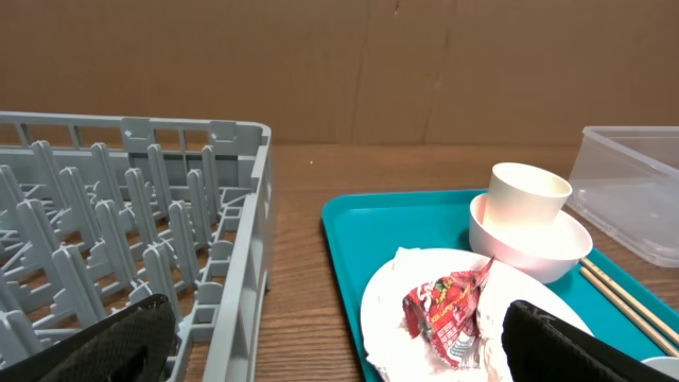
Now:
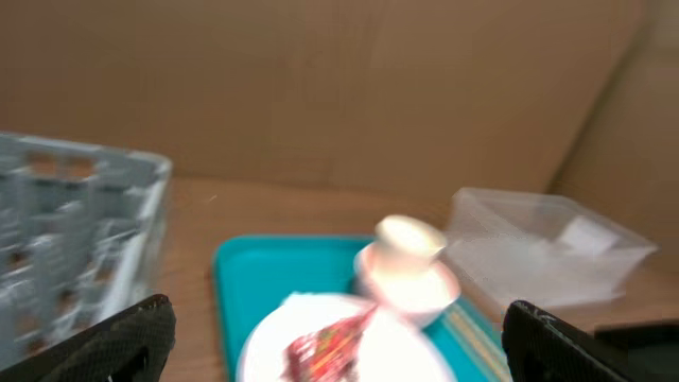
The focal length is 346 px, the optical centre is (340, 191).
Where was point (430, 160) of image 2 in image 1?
[541, 101]
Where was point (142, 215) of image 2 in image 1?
[252, 176]
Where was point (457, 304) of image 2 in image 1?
[588, 259]
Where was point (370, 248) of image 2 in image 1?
[481, 198]
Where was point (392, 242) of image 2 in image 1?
[507, 189]
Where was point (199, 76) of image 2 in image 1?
[287, 42]
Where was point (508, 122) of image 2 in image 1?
[649, 39]
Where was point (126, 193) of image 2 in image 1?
[237, 159]
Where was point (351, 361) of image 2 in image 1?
[473, 313]
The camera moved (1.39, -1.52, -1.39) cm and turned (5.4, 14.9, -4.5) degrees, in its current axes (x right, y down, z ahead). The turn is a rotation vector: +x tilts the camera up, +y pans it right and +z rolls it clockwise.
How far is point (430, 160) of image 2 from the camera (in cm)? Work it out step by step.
In image 1: (541, 101)
Lens distortion: small
Without the rotation = (541, 101) rotated by (-5.4, -14.9, 4.5) degrees = (436, 153)
Parallax in y = 153 − 160 = -7 px, too small to triangulate
Depth by eye ≈ 77.5 cm
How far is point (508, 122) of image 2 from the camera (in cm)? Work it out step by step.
In image 1: (649, 39)
Lens distortion: small
Without the rotation = (649, 39) rotated by (-5.4, -14.9, 4.5) degrees = (516, 114)
Parallax in x = 516 − 508 = 8 px, too small to triangulate
Depth by eye ≈ 80.6 cm
